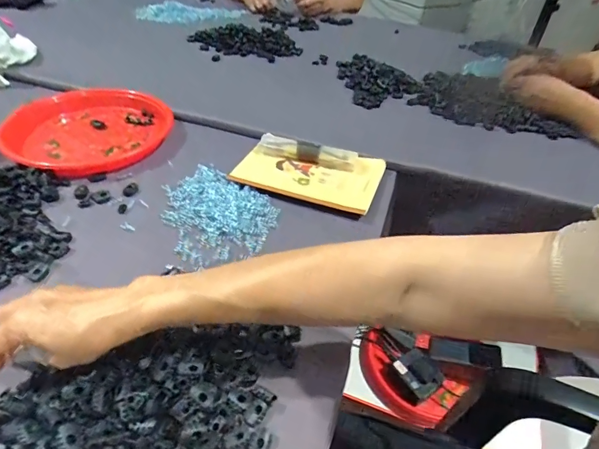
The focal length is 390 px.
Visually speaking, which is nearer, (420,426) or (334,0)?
(420,426)

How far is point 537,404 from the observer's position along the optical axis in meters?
0.407

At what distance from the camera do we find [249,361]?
369 millimetres

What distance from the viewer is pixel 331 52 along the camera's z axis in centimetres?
145.1

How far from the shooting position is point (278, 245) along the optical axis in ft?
1.654

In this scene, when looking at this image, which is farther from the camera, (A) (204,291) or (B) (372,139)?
(B) (372,139)

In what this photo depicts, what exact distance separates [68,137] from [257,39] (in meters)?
0.547

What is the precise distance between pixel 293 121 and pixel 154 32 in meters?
0.445

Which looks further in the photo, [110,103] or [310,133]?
[310,133]

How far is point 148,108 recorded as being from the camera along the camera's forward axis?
714 millimetres

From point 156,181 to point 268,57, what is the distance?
0.511 meters

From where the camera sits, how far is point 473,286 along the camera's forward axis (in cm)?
25.3

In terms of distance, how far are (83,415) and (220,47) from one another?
2.945ft

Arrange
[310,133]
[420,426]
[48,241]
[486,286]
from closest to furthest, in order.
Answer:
[486,286], [48,241], [420,426], [310,133]

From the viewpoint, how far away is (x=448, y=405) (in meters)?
0.732

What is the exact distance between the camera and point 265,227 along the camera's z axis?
1.686 feet

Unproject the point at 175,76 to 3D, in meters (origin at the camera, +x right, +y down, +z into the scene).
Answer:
(-0.373, -0.445, 1.169)

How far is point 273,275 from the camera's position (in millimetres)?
299

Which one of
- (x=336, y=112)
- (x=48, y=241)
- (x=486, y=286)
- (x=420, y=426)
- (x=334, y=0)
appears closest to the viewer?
(x=486, y=286)

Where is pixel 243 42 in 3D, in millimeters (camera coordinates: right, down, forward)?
(-146, -474, 1015)

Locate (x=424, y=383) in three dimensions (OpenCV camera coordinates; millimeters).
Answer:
(231, 295, 721)

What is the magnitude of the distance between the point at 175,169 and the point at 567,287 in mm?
523

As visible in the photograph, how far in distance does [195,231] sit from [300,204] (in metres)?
0.148
